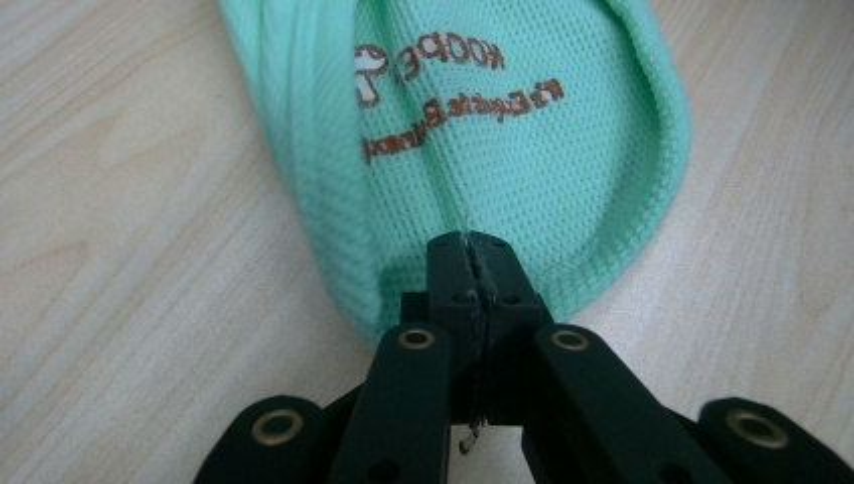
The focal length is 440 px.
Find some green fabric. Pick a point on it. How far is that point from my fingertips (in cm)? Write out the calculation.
Where the fingertips would meet: at (464, 271), depth ≈ 11.4 cm
Green fabric: at (510, 136), depth ≈ 10.6 cm
Ahead = object depth - fingertip depth = 10.6 - 11.4 = -0.8 cm
Right of the fingertips ≈ 1.1 cm
Down from the fingertips ≈ -3.3 cm
Straight-line distance = sqrt(ahead^2 + right^2 + down^2) = sqrt((-0.8)^2 + 1.1^2 + (-3.3)^2) = 3.6 cm
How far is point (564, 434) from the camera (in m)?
0.058
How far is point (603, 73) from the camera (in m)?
0.121
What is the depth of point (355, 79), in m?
0.108
